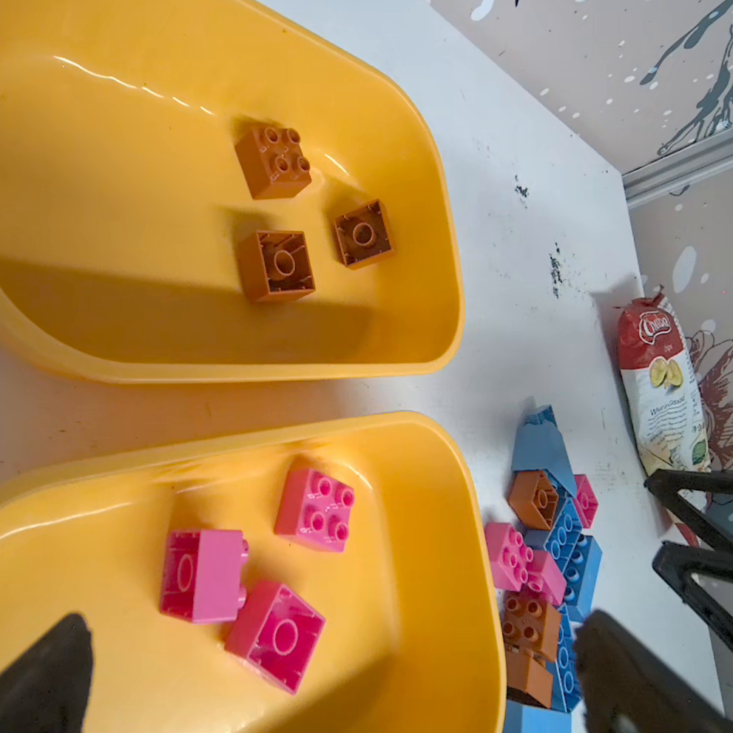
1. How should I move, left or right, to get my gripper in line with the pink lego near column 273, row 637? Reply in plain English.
Left, no doubt.
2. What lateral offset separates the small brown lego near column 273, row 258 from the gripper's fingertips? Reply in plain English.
Something like 3.0 cm left.
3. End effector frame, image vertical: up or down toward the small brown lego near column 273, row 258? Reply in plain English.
Should be up.
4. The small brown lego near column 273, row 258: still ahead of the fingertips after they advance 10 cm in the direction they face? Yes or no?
yes
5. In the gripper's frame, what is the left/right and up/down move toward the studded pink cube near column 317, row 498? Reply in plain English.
Shift 0.7 cm left and 8.6 cm down.
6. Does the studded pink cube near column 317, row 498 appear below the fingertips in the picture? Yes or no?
No.
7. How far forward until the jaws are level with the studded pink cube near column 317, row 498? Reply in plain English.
13.0 cm forward.
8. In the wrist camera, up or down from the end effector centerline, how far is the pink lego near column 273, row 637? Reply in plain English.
Approximately 11.1 cm down.
